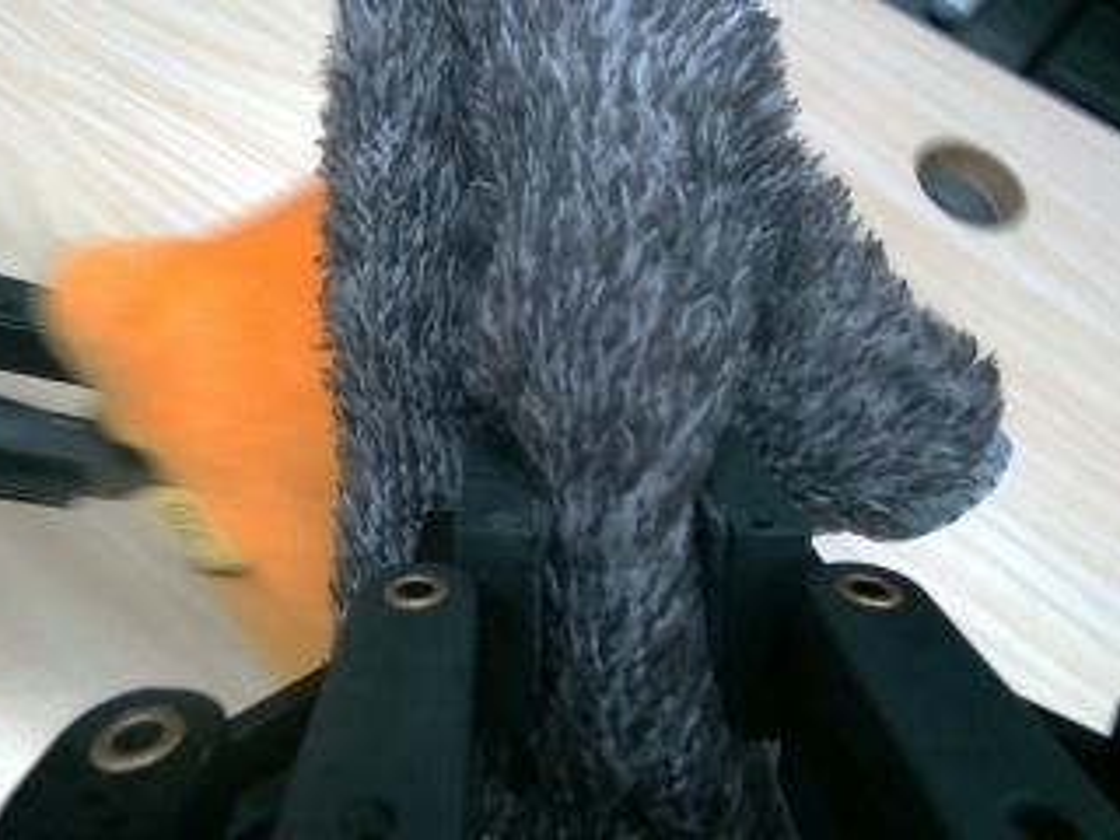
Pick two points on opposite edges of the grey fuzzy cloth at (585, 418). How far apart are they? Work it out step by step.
Actual size ≈ 8.9 cm
Endpoints: (337, 418), (999, 418)
Size in pixels = 999 - 337 = 662 px
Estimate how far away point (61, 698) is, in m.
0.195
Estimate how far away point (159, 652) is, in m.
0.203
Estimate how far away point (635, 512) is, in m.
0.077
